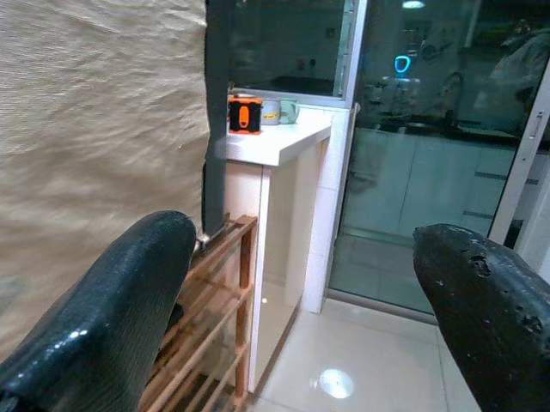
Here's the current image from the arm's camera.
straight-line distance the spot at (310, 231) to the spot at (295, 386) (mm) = 467
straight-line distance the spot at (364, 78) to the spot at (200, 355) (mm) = 952
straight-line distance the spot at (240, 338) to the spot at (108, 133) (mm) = 646
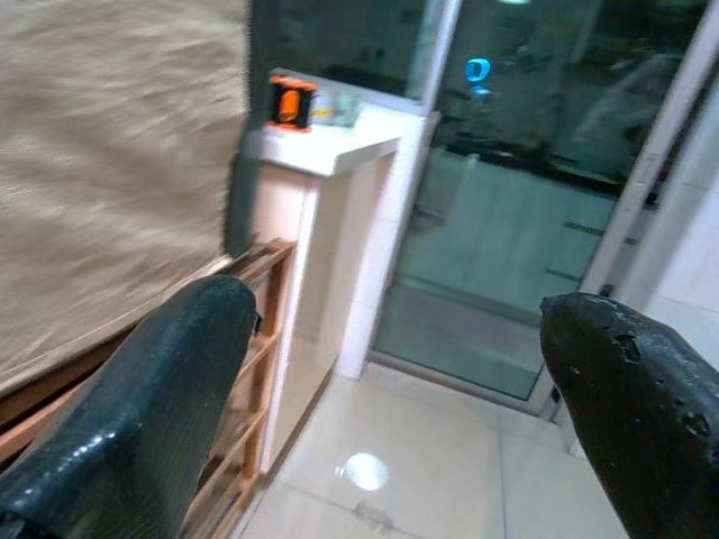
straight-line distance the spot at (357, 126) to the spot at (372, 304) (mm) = 460
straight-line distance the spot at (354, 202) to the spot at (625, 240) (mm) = 712
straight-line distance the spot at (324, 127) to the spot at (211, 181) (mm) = 528
